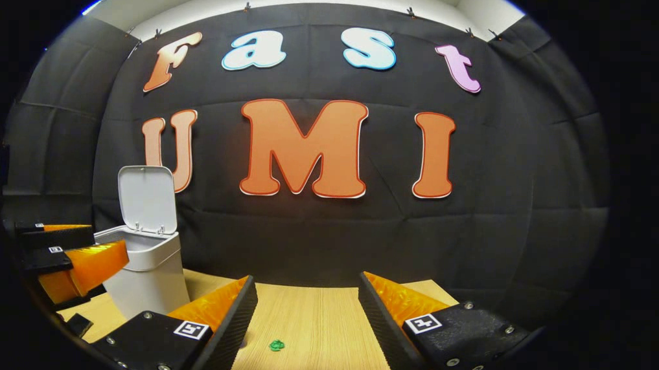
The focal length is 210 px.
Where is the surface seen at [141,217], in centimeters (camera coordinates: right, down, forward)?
(-59.5, 12.0, 45.8)

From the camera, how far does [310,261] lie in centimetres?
71.2

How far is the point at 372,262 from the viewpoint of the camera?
73.9cm

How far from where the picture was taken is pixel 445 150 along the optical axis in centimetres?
72.9

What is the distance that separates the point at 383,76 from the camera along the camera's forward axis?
2.235 feet

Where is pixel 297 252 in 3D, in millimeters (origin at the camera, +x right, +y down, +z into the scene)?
(-108, 275, 702)

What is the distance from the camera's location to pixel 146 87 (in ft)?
1.855

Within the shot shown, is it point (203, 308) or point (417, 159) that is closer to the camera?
point (203, 308)

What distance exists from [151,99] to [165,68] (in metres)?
0.191

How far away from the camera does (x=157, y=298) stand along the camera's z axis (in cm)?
30.9

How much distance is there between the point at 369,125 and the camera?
27.00 inches

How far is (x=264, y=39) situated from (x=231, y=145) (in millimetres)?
518

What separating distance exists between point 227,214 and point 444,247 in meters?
0.894

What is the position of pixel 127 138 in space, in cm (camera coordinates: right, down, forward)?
(-88.8, -24.8, 57.3)

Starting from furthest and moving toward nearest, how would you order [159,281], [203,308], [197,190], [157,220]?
[197,190] > [157,220] > [159,281] > [203,308]

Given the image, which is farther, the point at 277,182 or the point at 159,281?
the point at 277,182

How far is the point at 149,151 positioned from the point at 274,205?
1.936ft

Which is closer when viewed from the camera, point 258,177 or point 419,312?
point 419,312

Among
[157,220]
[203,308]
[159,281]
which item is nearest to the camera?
[203,308]

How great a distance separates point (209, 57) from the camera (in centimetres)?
59.3

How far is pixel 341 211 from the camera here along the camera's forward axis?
2.308 ft

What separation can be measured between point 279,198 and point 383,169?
37.3cm

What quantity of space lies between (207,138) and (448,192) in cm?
93.9
